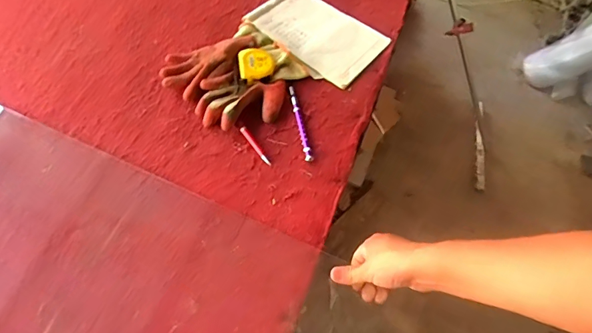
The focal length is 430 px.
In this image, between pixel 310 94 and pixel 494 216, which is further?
pixel 494 216

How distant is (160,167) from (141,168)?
29mm

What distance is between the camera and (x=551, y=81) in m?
2.189

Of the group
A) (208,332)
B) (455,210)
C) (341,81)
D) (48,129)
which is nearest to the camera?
(208,332)

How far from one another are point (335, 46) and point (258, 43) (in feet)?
0.534

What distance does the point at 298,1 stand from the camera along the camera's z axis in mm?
954

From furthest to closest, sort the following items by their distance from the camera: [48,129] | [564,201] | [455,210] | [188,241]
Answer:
[564,201] > [455,210] > [48,129] > [188,241]

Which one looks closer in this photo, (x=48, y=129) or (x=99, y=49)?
(x=48, y=129)

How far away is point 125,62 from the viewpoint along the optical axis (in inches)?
32.85

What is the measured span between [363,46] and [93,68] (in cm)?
54.2

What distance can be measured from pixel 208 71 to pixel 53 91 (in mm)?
283

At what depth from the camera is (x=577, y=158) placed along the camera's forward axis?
1978mm

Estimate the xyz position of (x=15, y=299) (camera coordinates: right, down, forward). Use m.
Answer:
(-0.394, 0.187, 0.596)

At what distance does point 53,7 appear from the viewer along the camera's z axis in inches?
35.56

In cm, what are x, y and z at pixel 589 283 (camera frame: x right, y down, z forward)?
(29.3, 11.7, 42.5)

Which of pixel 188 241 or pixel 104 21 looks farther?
pixel 104 21

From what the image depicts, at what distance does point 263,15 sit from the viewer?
0.912m

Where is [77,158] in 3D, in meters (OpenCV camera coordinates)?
(-0.366, -0.013, 0.714)

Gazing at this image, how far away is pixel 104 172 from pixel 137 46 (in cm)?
29.7

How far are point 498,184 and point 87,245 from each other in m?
1.786

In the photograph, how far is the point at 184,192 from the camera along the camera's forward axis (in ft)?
2.267

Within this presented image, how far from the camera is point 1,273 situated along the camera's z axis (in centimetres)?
61.3

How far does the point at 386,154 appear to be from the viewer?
5.840 feet
